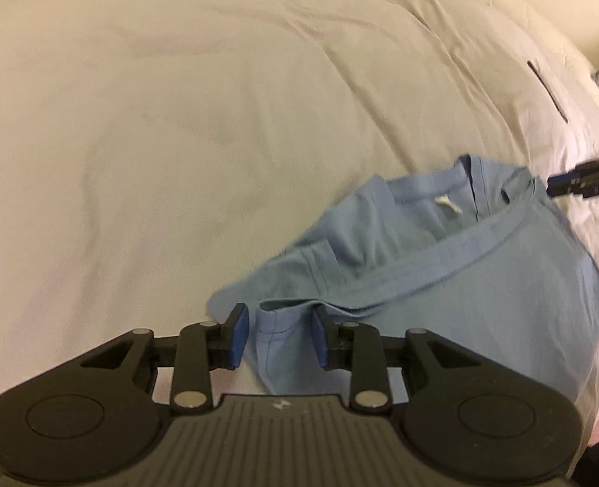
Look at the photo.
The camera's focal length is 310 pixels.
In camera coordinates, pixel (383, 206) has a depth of 0.233 metres.
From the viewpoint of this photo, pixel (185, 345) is 0.085 metres away.
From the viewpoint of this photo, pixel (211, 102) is 0.243 metres away.
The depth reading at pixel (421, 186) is 0.257 metres.
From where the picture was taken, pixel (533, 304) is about 0.236 metres away.
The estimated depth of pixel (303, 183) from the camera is 0.229 metres.
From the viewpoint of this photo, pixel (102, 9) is 0.268 metres away.
